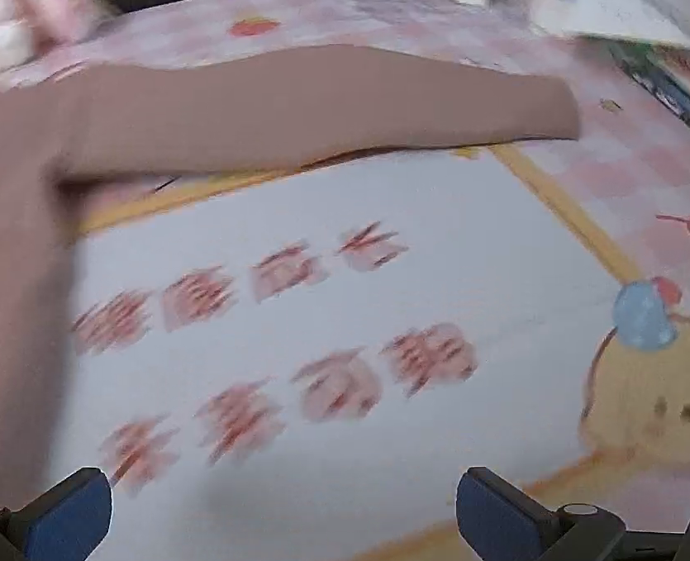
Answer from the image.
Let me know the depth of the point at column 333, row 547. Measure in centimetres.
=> 17 cm
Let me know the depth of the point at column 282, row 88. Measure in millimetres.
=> 339 mm
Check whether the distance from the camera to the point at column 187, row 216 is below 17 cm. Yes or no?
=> no
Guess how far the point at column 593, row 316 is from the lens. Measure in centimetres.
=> 23 cm
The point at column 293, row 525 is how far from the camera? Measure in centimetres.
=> 17 cm
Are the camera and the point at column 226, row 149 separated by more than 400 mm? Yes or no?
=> no
